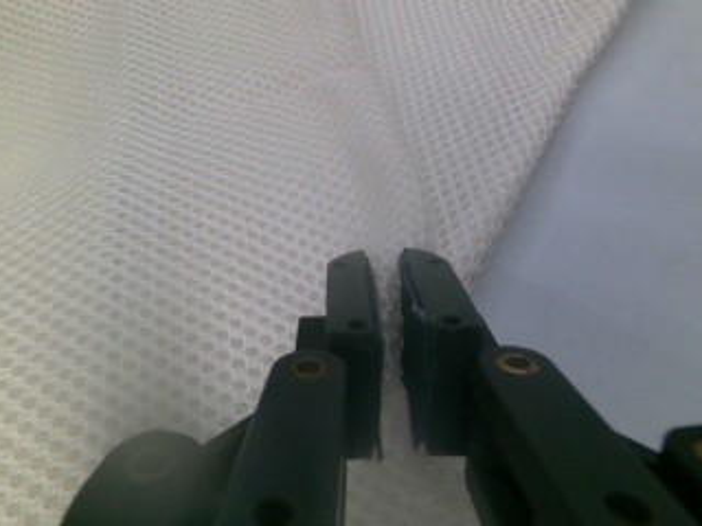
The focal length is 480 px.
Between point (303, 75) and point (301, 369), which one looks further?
point (303, 75)

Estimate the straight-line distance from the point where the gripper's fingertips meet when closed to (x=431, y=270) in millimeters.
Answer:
23

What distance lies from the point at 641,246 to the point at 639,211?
0.037 ft

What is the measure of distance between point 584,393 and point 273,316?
7.6 cm

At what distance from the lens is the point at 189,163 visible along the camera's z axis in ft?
0.453

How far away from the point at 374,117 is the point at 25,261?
10.2cm

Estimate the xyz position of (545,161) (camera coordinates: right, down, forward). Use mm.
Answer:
(56, -30, 140)

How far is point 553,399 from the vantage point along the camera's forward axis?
6.1 centimetres

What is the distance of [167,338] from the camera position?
102mm

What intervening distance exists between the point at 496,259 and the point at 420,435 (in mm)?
61

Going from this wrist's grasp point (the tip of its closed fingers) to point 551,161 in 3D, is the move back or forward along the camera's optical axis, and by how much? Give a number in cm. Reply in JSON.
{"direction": "forward", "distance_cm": 2.8}

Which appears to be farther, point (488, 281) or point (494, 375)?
point (488, 281)

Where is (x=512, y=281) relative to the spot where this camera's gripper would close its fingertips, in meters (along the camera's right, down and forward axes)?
(0.036, -0.001, 0.015)

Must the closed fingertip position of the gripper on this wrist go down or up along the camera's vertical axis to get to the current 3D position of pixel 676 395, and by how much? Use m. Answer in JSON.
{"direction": "down", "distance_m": 0.024}

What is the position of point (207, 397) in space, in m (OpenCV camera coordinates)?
(-0.029, 0.027, 0.095)

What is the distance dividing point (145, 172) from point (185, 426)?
0.080m

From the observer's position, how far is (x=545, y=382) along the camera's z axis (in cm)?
6.4

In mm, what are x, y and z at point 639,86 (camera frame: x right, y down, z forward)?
(92, -57, 153)

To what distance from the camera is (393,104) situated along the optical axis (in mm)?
147

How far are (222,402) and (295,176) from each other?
2.40 inches

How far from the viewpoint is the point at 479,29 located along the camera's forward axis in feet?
0.538

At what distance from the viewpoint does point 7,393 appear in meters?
0.097

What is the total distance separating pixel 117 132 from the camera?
156 mm

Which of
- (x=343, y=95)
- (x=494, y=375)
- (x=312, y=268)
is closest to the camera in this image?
(x=494, y=375)

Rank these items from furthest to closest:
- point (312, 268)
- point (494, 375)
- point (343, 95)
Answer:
point (343, 95) > point (312, 268) > point (494, 375)

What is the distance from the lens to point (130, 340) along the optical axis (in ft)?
0.334
